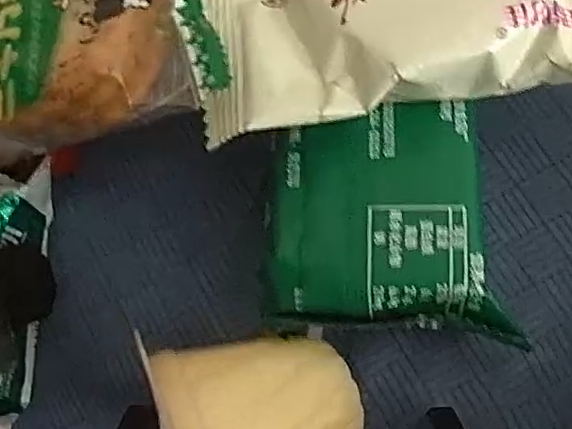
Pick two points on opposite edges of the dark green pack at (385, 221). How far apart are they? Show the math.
Actual size ≈ 4.1 cm
Endpoints: (267, 218), (483, 225)
Apparent size = √((483 - 267)² + (225 - 218)²) = 216 px
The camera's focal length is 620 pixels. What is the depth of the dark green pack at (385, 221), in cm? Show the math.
Depth = focal length · actual size / apparent size = 620 · 4.1 / 216 = 11.8 cm
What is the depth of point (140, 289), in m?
0.14
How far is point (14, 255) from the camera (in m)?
0.12
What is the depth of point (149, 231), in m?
0.15
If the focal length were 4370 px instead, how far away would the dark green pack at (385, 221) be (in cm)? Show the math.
Depth = focal length · actual size / apparent size = 4370 · 4.1 / 216 = 82.9 cm
